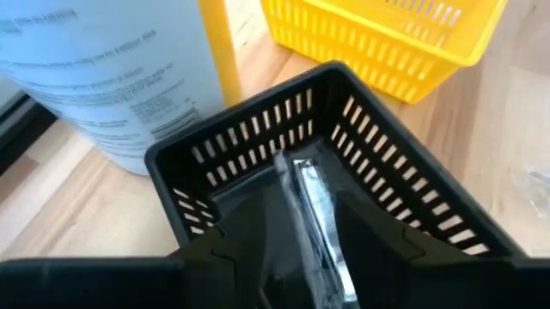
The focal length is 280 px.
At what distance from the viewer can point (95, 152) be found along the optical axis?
190mm

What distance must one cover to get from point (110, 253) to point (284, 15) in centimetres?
19.0

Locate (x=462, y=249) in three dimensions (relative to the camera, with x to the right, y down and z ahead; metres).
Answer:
(0.082, 0.041, 0.122)

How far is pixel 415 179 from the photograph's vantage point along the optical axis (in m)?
0.132

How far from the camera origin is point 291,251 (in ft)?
0.509

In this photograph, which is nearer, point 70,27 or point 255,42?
point 70,27

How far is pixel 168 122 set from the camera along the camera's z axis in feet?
0.441

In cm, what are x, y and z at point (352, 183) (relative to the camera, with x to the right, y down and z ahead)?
(4.7, 1.6, 17.2)

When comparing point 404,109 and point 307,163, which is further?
point 404,109

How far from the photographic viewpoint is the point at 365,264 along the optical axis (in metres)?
0.078

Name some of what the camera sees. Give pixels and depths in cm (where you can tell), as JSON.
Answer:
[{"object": "clear-wrapped dark toiletry", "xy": [311, 206]}, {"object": "small black bin", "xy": [249, 129], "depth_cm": 15.1}]

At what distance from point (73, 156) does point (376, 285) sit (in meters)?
0.206

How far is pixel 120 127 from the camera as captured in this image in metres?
0.126

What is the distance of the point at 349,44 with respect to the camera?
0.605 feet

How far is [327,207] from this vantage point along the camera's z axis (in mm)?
155

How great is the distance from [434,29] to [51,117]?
0.309m

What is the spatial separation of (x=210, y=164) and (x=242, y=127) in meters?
0.027
